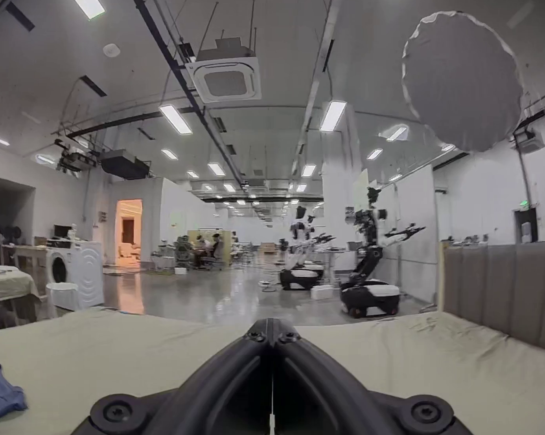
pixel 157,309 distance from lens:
2533mm
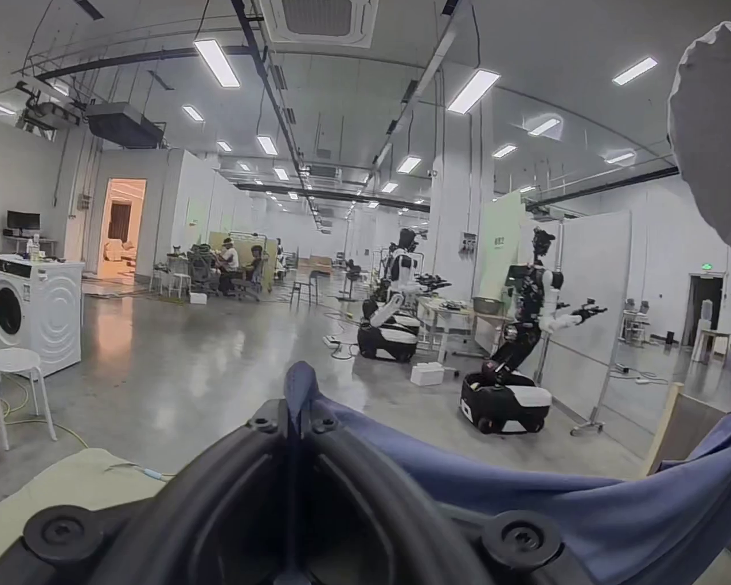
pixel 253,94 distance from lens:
6085mm
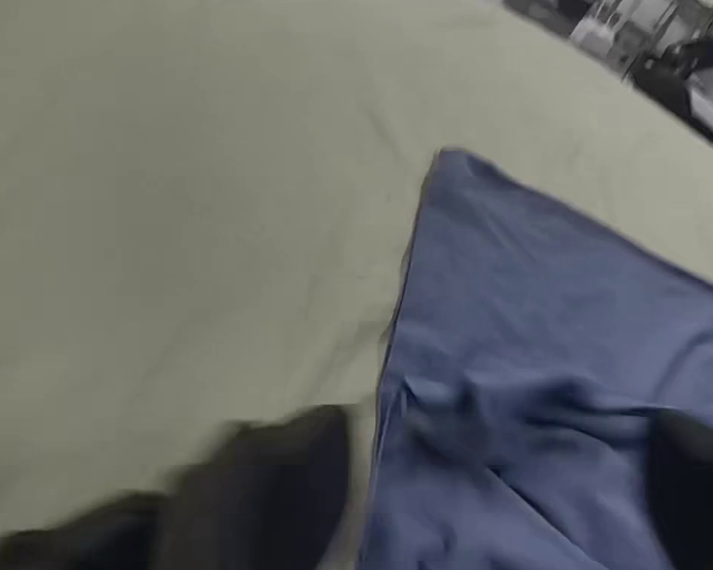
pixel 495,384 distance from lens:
216mm
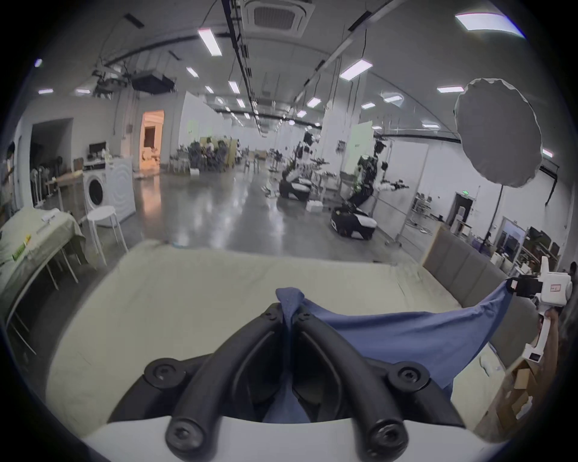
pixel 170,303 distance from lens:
486mm
